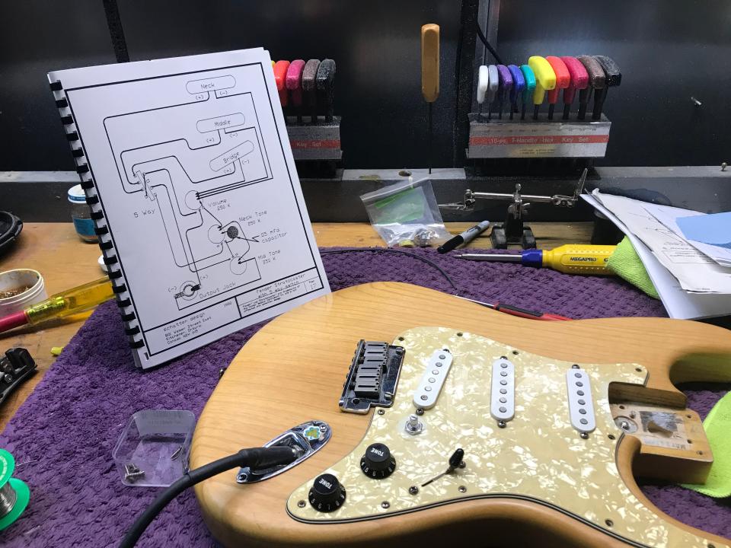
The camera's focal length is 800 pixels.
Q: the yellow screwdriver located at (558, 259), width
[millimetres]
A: 28mm
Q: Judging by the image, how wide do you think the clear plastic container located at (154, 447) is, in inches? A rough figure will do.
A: 3in
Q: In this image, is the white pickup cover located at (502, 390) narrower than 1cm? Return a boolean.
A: false
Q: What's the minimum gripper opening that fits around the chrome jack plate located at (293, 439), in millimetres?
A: 28mm
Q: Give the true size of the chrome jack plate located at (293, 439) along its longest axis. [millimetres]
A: 88mm
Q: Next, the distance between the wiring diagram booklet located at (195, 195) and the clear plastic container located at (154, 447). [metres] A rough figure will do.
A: 0.24m
